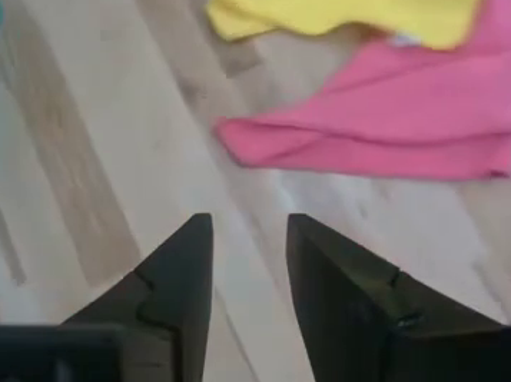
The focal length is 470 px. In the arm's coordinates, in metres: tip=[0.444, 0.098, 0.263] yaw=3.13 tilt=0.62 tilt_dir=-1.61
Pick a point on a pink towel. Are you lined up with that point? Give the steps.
Pink towel: pixel (418, 105)
Going straight down, the gripper lands at: (210, 262)
Error right in the picture ~ 0.177 m
Error up in the picture ~ 0.131 m
Picture right, in the arm's axes = (cos(yaw), sin(yaw)) = (cos(3.13), sin(3.13)) = (-1.000, 0.012)
Picture up, in the arm's axes = (-sin(yaw), cos(yaw)) = (-0.012, -1.000)
Move = error right * picture right + error up * picture up = 0.177 * (-1.000, 0.012) + 0.131 * (-0.012, -1.000) = (-0.179, -0.129) m
New position = tip + move = (0.444, 0.098) + (-0.179, -0.129) = (0.265, -0.031) m
Length of the move = sqrt((-0.179)**2 + (-0.129)**2) = 0.221 m
Lined up (within 0.02 m)? 0.221 >= 0.02, so no
